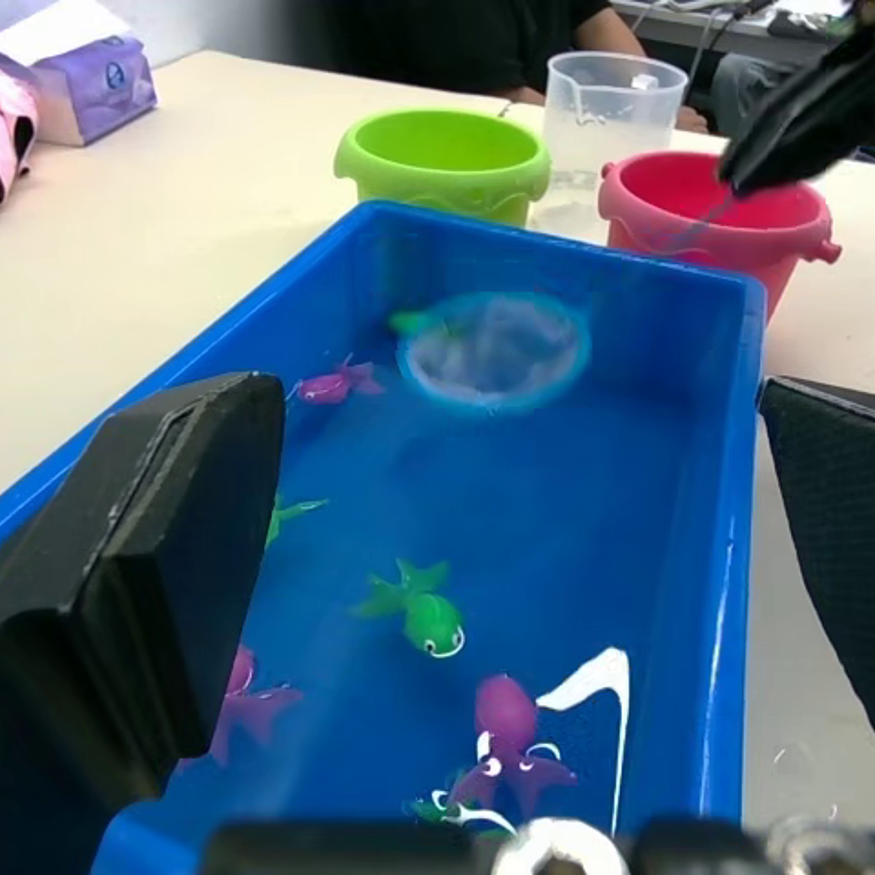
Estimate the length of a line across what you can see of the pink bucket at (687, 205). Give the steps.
True size ≈ 11.2 cm
Opposite edges: (604, 168), (808, 260)
Size in pixels = sqrt((808 - 604)^2 + (260 - 168)^2) = 224 px
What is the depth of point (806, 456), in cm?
8.6
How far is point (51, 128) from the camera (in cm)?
58.6
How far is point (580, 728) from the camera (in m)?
0.207
